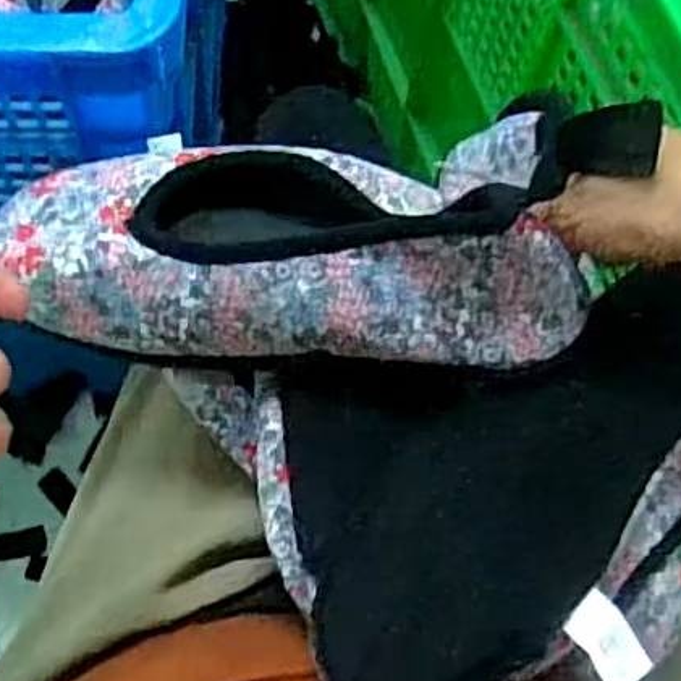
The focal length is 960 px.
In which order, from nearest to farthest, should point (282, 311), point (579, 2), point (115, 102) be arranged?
point (282, 311), point (115, 102), point (579, 2)

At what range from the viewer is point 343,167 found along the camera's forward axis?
1.373 ft

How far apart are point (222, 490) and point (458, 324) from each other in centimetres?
15.3

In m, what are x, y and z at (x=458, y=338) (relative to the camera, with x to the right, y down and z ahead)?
(0.047, 0.000, 0.396)

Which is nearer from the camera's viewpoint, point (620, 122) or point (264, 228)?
point (620, 122)

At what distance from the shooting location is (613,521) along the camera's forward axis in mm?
369

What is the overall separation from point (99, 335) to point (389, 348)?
0.418ft

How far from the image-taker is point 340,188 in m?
0.414

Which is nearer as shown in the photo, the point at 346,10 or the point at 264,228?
the point at 264,228

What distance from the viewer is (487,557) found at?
14.49 inches

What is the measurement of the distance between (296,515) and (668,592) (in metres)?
0.159

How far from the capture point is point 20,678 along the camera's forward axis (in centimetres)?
45.3

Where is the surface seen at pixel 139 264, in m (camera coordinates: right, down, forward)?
(-0.084, -0.032, 0.398)

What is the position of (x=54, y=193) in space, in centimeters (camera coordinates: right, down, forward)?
(-13.4, -6.8, 44.2)

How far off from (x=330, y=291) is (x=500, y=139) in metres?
0.142

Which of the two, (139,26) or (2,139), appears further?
(2,139)

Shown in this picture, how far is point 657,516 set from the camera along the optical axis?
0.406 metres

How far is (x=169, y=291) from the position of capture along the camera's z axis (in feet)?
1.309

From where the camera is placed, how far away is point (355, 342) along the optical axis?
0.397 metres

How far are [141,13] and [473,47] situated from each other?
1.198ft

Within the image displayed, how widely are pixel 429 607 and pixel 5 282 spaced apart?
19.3cm

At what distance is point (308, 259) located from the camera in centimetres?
39.2

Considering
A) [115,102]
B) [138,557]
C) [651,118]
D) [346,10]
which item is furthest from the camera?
[346,10]
